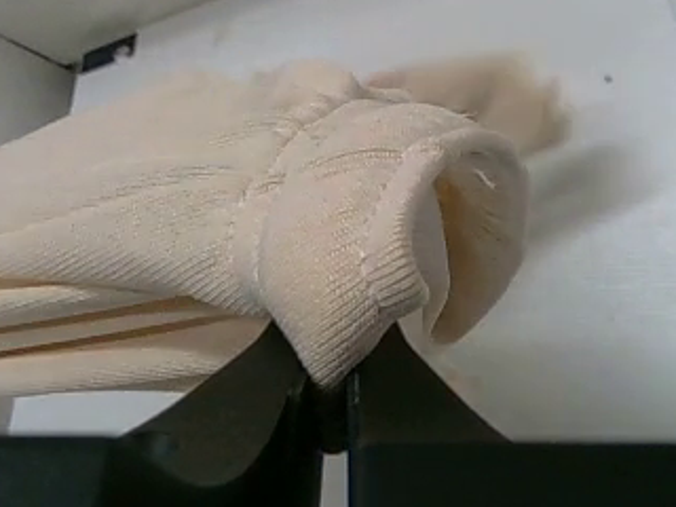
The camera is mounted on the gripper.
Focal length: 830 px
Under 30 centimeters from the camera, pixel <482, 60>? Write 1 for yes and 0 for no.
0
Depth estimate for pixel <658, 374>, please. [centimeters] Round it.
54 centimeters
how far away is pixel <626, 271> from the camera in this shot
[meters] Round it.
0.57 meters
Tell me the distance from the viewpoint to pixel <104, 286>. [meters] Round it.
0.15 meters
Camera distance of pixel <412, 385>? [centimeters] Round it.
9 centimeters
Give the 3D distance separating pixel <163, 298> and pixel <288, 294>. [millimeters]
46 millimeters
